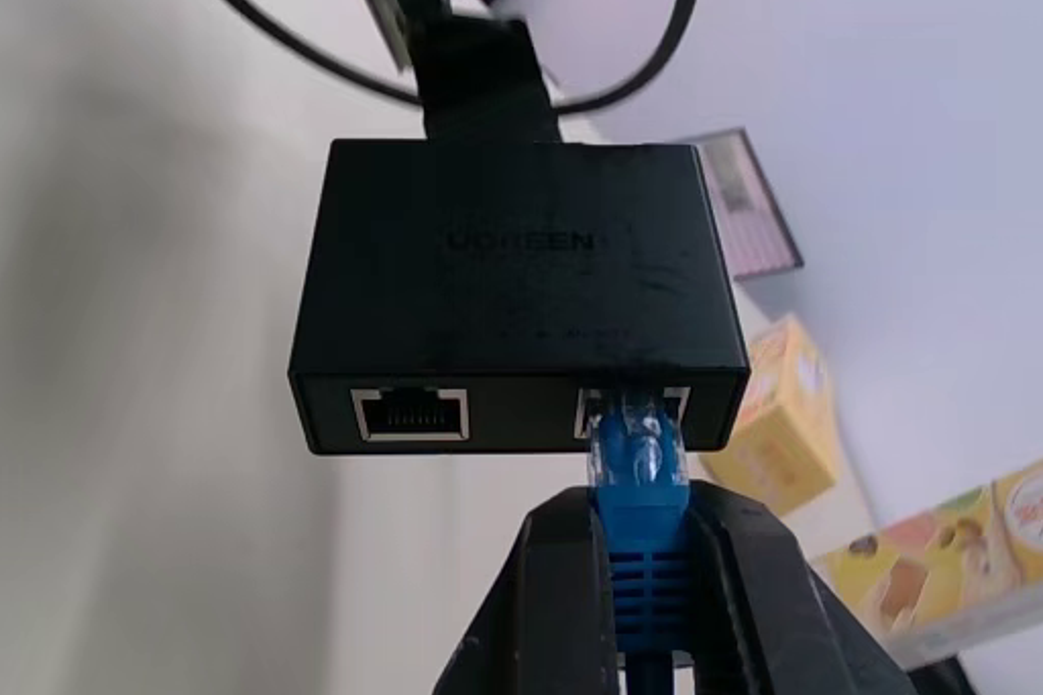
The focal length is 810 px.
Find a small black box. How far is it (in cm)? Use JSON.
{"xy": [491, 284], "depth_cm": 11.9}
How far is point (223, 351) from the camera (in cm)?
22.7
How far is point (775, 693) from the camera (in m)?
0.061
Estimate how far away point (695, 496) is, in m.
0.094
